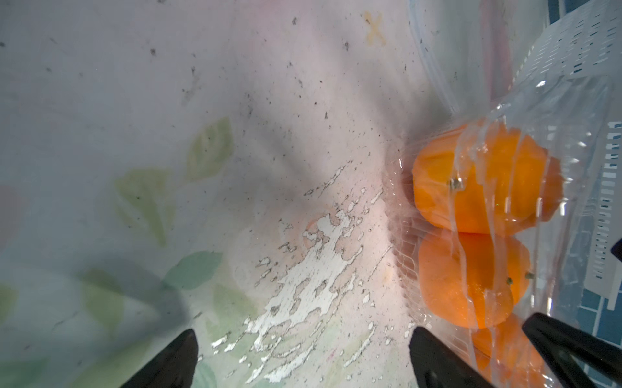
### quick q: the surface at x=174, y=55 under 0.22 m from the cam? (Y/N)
Y

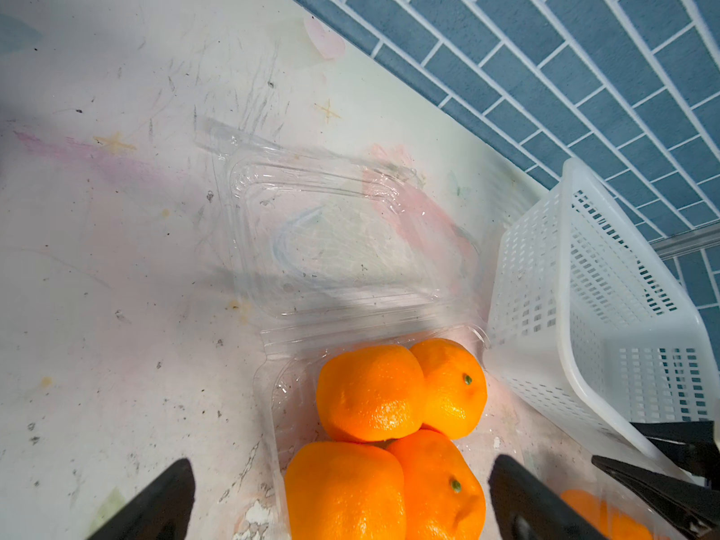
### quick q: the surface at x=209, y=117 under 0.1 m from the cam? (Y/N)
N

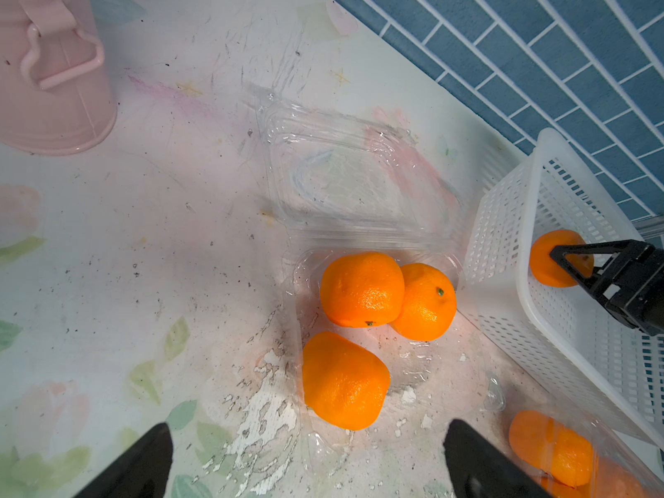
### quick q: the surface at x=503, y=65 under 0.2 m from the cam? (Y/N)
N

